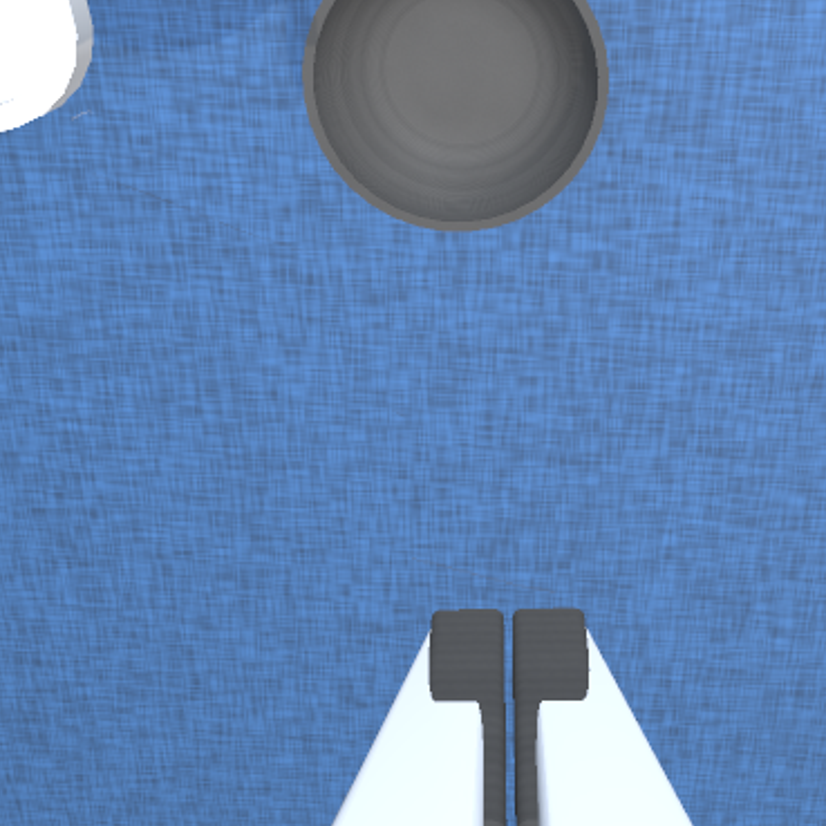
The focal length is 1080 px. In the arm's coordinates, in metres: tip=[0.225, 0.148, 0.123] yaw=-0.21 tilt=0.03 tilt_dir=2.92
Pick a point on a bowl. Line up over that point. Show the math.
Bowl: pixel (455, 77)
Where the gripper would land: (522, 207)
Gap right in the picture ~ -0.020 m
Gap up in the picture ~ 0.032 m
Picture right, in the arm's axes = (cos(yaw), sin(yaw)) = (cos(-0.21), sin(-0.21)) = (0.978, -0.208)
Picture up, in the arm's axes = (-sin(yaw), cos(yaw)) = (0.208, 0.978)
Move = gap right * picture right + gap up * picture up = -0.020 * (0.978, -0.208) + 0.032 * (0.208, 0.978) = (-0.013, 0.035) m
Goal = tip + move = (0.225, 0.148) + (-0.013, 0.035) = (0.212, 0.183) m
Distance to move = sqrt((-0.013)**2 + 0.035**2) = 0.037 m
Lined up before moving (within 0.02 m)? 0.037 >= 0.02, so no
